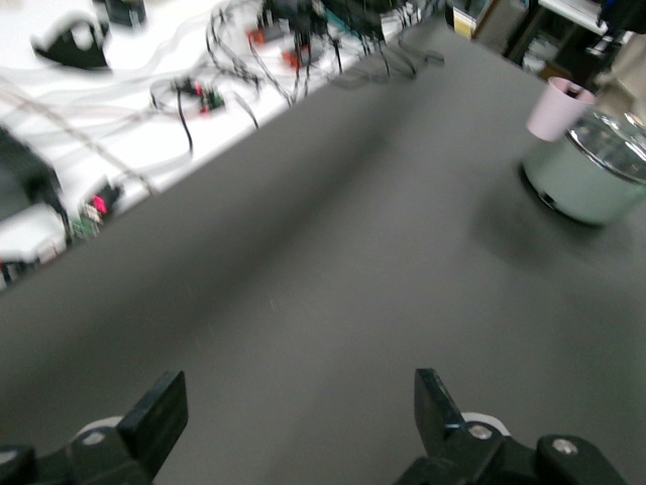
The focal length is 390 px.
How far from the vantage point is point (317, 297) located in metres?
0.549

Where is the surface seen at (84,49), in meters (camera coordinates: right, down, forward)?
(-0.456, -0.372, 0.730)

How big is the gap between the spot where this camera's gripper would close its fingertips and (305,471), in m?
0.311

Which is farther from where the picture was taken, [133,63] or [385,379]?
[133,63]

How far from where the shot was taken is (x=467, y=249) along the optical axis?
0.687 metres

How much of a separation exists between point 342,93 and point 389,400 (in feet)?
2.164

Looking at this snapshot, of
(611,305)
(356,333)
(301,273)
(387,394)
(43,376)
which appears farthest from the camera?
(611,305)

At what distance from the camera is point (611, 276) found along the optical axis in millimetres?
751

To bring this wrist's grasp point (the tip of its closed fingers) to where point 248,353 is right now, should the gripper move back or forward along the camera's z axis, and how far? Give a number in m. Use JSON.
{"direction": "forward", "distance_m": 0.313}

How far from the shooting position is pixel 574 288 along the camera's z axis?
0.703 m

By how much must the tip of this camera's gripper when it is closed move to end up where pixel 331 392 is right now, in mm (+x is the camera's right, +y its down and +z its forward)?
(17, 115, 312)

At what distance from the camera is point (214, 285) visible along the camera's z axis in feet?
1.697

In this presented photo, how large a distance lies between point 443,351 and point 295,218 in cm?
29.7

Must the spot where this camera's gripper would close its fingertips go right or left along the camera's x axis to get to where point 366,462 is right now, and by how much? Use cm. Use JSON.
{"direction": "right", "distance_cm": 5.6}

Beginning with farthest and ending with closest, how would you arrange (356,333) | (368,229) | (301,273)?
(368,229) > (301,273) > (356,333)

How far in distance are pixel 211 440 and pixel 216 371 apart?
0.241 ft

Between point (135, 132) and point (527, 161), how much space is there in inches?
31.17

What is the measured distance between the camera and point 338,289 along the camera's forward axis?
0.566 m

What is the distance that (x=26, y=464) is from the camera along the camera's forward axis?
0.315 feet

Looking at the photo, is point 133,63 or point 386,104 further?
point 386,104

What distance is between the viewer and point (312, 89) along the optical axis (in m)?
0.851

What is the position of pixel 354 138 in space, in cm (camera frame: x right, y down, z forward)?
(5.7, -21.7, 78.7)

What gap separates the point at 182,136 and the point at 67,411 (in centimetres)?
45.0

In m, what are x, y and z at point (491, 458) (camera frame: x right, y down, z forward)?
(0.040, 0.052, 0.095)

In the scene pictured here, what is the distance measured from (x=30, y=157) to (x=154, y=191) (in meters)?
0.153

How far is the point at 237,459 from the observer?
40.8 cm

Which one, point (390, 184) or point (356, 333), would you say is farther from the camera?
point (390, 184)
